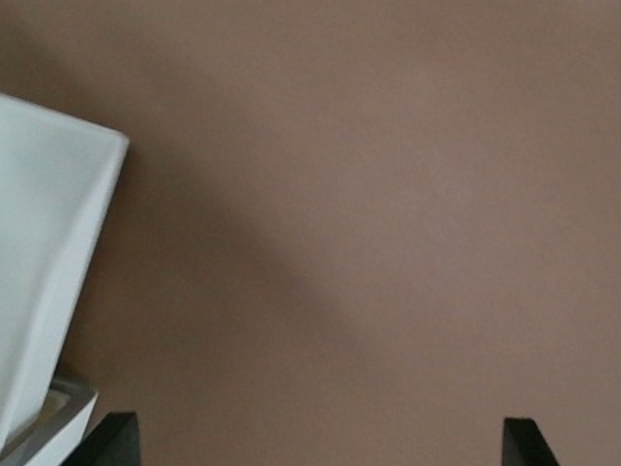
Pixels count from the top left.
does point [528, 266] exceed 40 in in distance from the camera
Nope
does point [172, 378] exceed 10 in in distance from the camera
Yep
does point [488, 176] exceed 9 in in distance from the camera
Yep
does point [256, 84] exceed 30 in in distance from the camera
Nope
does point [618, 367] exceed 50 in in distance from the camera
Nope
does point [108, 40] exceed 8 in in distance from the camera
Yep
